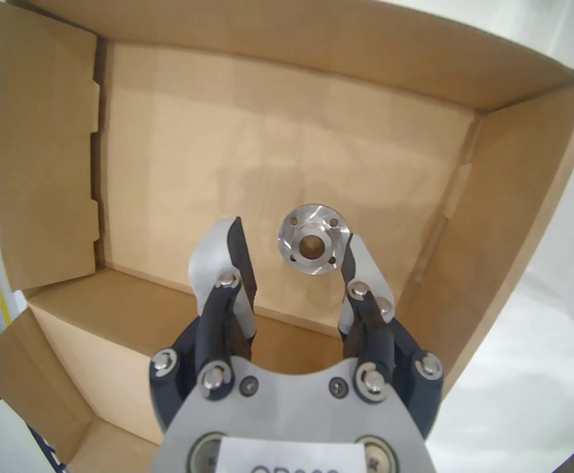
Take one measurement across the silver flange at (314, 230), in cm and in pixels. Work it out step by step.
True size: about 5.2 cm
Edges: (303, 272), (322, 205)
Size in the image = sqrt((322 - 303)^2 + (272 - 205)^2) = 70 px
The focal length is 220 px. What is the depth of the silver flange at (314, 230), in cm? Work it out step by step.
Depth = focal length * true size / size in the image = 220 * 5.2 / 70 = 16.3 cm
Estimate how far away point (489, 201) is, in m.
0.12
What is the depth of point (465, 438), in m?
0.22
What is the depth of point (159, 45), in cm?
14.5
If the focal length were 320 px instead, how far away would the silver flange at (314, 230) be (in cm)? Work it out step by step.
Depth = focal length * true size / size in the image = 320 * 5.2 / 70 = 23.8 cm
